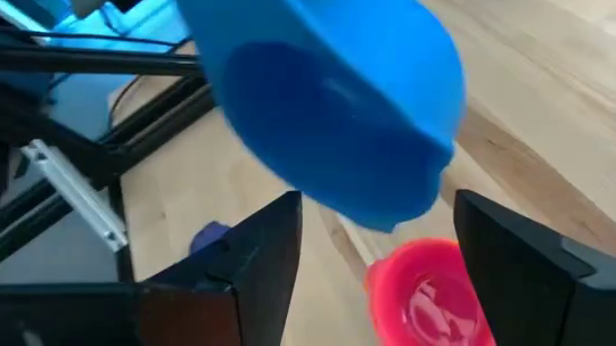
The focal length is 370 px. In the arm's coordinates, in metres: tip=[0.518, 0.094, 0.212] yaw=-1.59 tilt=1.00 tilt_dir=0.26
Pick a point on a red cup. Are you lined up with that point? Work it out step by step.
Red cup: pixel (427, 313)
Where the gripper would land if lowered straight down: (468, 308)
Gap right in the picture ~ -0.029 m
Gap up in the picture ~ -0.002 m
Picture right, in the arm's axes = (cos(yaw), sin(yaw)) = (cos(-1.59), sin(-1.59)) = (-0.019, -1.000)
Picture up, in the arm's axes = (-sin(yaw), cos(yaw)) = (1.000, -0.019)
Move = gap right * picture right + gap up * picture up = -0.029 * (-0.019, -1.000) + (-0.002) * (1.000, -0.019) = (-0.001, 0.029) m
Goal = tip + move = (0.518, 0.094) + (-0.001, 0.029) = (0.517, 0.123) m
Distance to move = sqrt((-0.001)**2 + 0.029**2) = 0.029 m
Lined up (within 0.02 m)? 0.029 >= 0.02, so no
